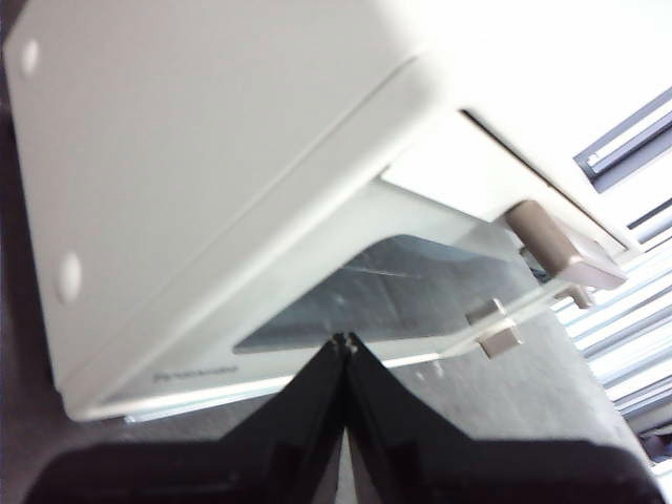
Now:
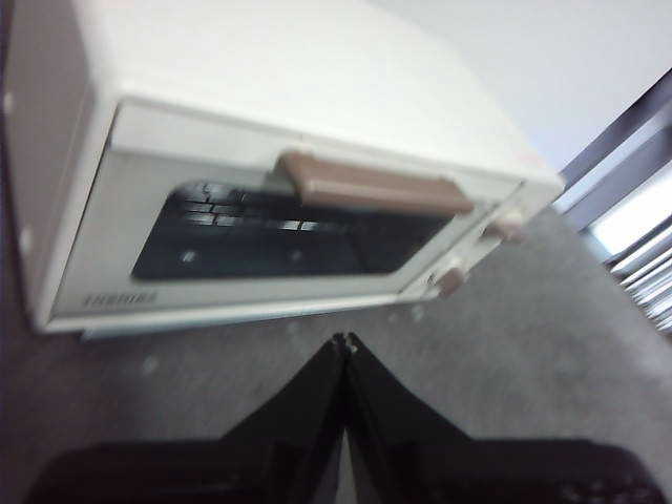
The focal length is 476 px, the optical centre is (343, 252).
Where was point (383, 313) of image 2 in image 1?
[411, 370]
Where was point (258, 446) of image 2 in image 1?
on the gripper
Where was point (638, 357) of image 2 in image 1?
[594, 412]
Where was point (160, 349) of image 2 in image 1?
[202, 429]
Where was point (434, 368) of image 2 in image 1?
hidden
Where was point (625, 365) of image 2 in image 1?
[588, 422]
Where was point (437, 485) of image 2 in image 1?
on the gripper
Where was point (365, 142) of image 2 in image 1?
[572, 201]
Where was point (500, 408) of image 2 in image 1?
hidden
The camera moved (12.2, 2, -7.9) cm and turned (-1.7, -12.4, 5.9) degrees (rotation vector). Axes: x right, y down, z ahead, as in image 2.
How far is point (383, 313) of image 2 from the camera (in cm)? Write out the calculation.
Match in image 1: (411, 370)
Lens distortion: small
With the camera's turn undone = (411, 370) rotated by (1.7, 12.4, -5.9) degrees = (532, 348)
Disparity in x = 532 − 383 = 149 px
Pixels from centre = 532 − 343 = 189 px
Depth = (focal length × move right − pixels from centre × move ahead) / disparity = (476 × 12.2 − 189 × (-7.9)) / 149 = (5807.2 − (-1493.1)) / 149 = 7300.3 / 149 = 49.0 cm
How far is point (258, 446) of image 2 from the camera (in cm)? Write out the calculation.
Match in image 1: it moves with the camera, so can't triangulate
Depth ≈ 5.7 cm
